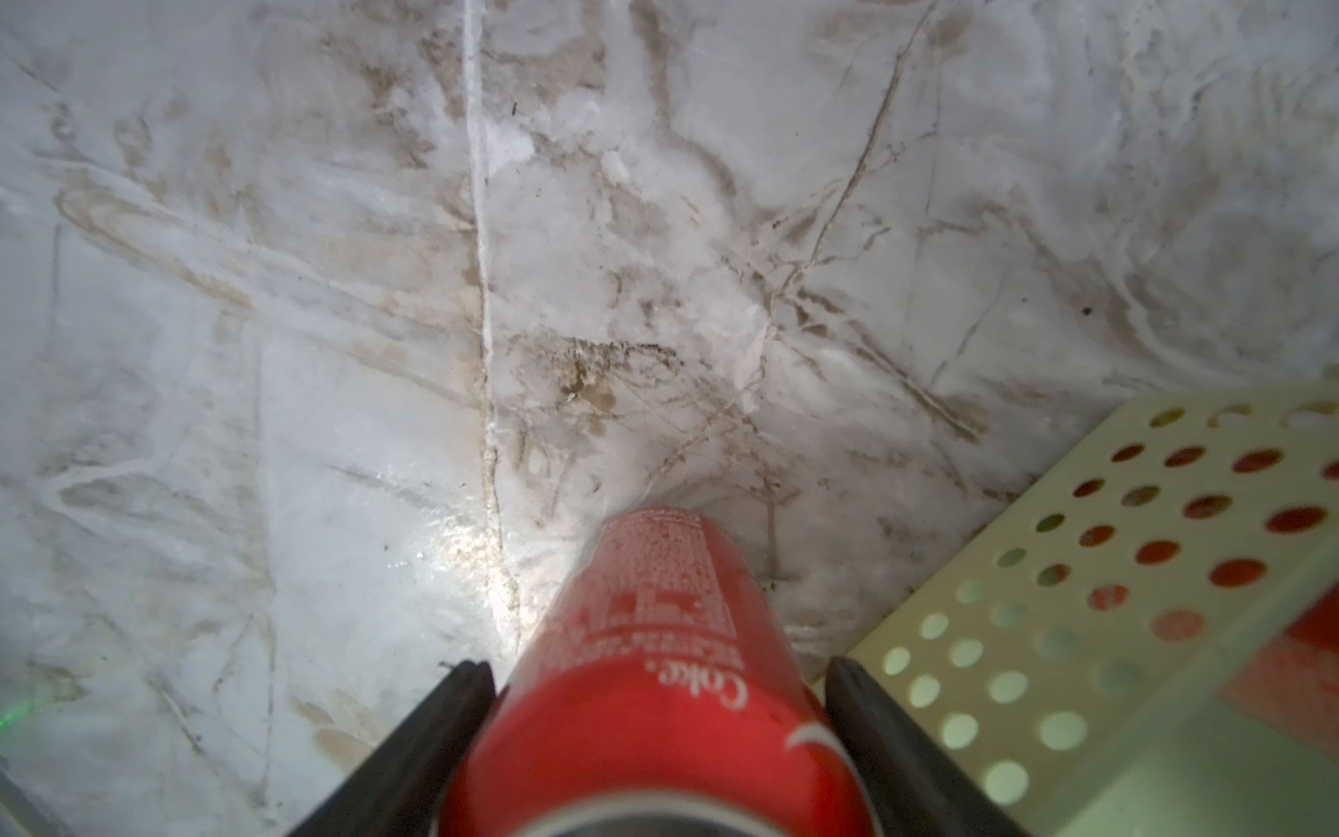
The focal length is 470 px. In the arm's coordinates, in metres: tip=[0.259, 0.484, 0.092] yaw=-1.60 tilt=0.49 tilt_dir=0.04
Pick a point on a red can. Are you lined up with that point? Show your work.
Red can: at (657, 727)
Where the gripper would land: (670, 577)
Error right in the image ≈ 0.001 m
Error up in the image ≈ 0.014 m, after correcting for the viewing angle (in raw pixels, the point is below the landing spot)
Image right, in the arm's axes = (cos(yaw), sin(yaw)) = (cos(-1.60), sin(-1.60)) = (-0.029, -1.000)
Image up, in the arm's axes = (-sin(yaw), cos(yaw)) = (1.000, -0.029)
Move = error right × image right + error up × image up = 0.001 × (-0.029, -1.000) + 0.014 × (1.000, -0.029) = (0.014, -0.001) m
Target = tip + move = (0.259, 0.484) + (0.014, -0.001) = (0.273, 0.483) m
Distance to move = √(0.014² + (-0.001)²) = 0.014 m
Lined up (within 0.02 m)? 0.014 < 0.02, so yes
